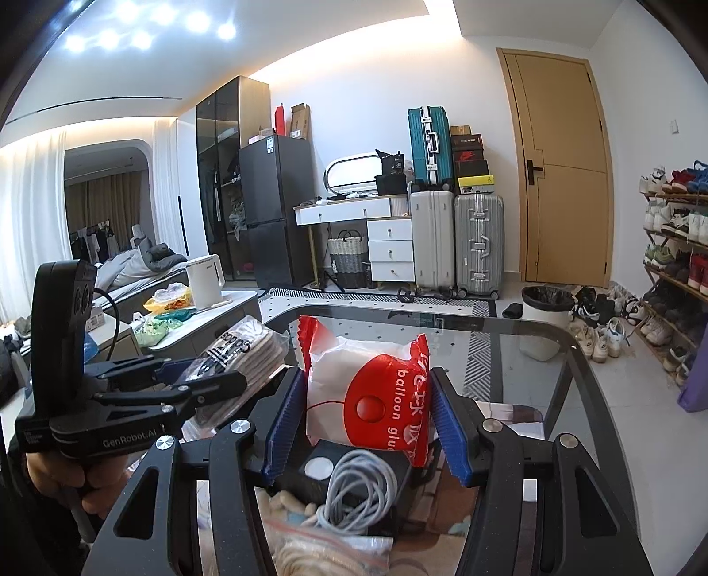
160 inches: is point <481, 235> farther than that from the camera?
No.
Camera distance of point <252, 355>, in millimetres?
184
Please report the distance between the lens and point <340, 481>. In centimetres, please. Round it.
15
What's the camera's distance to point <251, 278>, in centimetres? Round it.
271
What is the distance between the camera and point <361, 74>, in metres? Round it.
1.87
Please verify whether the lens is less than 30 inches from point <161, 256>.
No.
